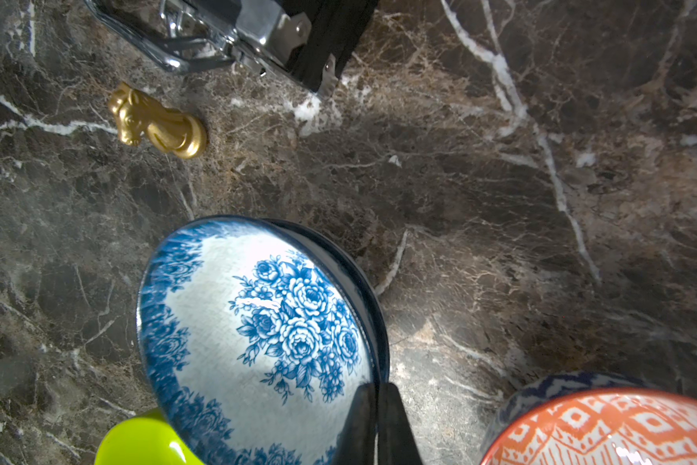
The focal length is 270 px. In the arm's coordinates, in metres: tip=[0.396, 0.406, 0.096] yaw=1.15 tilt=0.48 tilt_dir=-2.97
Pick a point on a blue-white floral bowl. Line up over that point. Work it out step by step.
Blue-white floral bowl: pixel (262, 327)
Spot straight below the gripper: (386, 366)
Offset right in the picture ≈ -0.078 m
Offset up in the picture ≈ 0.000 m
Picture right, in the arm's axes = (cos(yaw), sin(yaw)) = (cos(1.15), sin(1.15)) = (0.408, 0.913)
Picture up, in the arm's axes = (-sin(yaw), cos(yaw)) = (-0.913, 0.408)
Move = offset right × picture right + offset up × picture up = -0.078 × (0.408, 0.913) + 0.000 × (-0.913, 0.408) = (-0.032, -0.071) m
Target = tip + move = (0.396, 0.406) + (-0.032, -0.071) = (0.364, 0.335) m
Distance to move = √((-0.032)² + (-0.071)²) = 0.078 m
Lined up before moving (within 0.02 m)? 0.078 ≥ 0.02, so no
